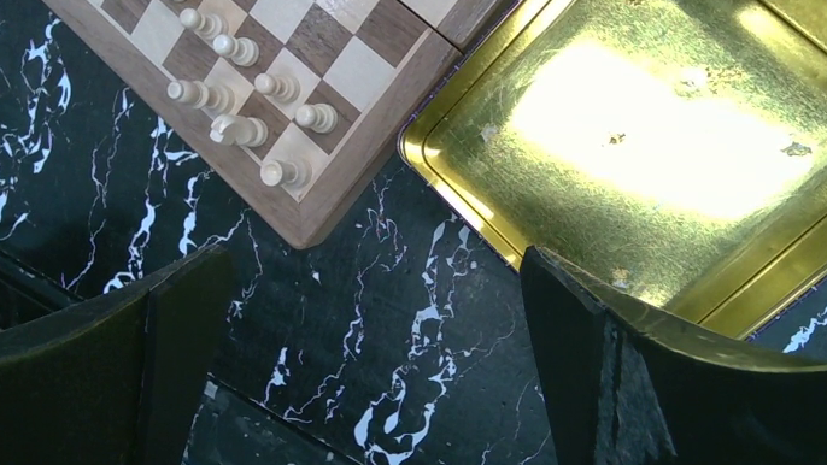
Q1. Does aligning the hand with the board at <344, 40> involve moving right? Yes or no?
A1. no

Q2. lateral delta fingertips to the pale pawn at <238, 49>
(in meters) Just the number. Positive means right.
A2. -0.081

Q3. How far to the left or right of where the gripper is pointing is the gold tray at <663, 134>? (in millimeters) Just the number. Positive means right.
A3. +142

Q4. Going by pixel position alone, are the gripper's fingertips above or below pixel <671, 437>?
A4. above

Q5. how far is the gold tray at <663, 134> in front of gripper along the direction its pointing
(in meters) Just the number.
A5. 0.108

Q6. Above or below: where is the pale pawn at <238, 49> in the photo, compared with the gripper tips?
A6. above

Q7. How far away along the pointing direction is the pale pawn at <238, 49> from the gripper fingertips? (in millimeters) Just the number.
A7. 169

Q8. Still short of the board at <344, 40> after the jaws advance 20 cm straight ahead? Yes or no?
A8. no

